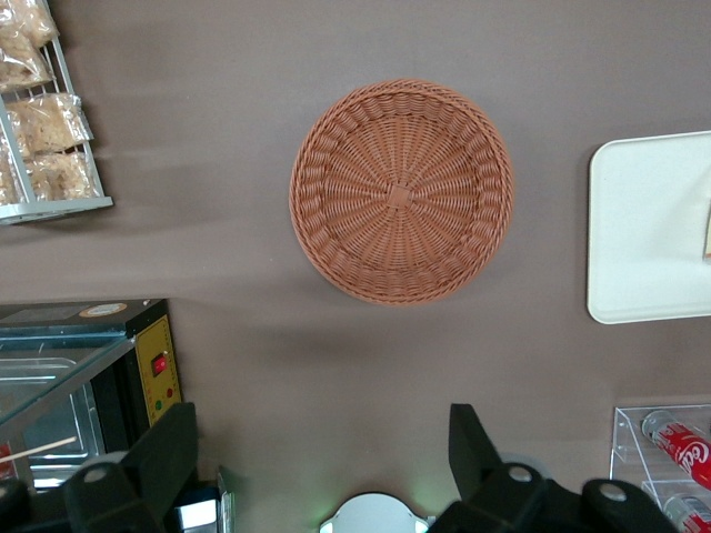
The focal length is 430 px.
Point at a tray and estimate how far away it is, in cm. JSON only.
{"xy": [650, 183], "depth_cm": 59.9}
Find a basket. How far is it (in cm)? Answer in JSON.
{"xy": [401, 194], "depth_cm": 60.5}
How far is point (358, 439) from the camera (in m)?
0.71
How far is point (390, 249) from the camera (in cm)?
62.4
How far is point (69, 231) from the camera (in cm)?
64.9
